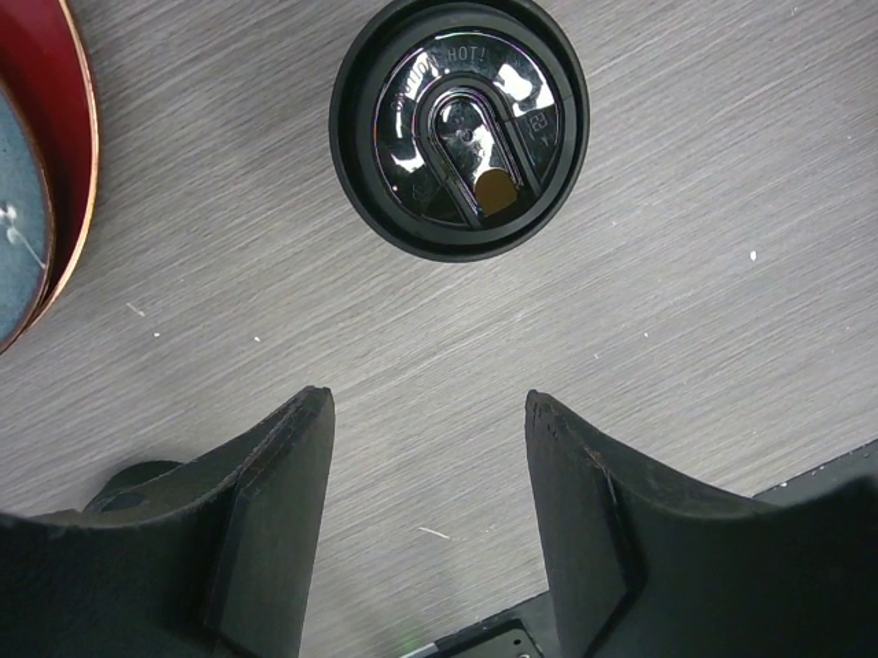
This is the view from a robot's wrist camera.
In the pointing direction, the distance still to close between the jaws and the red plate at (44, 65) is 16.9 cm.
From the hand's current position, the red plate is to the left.
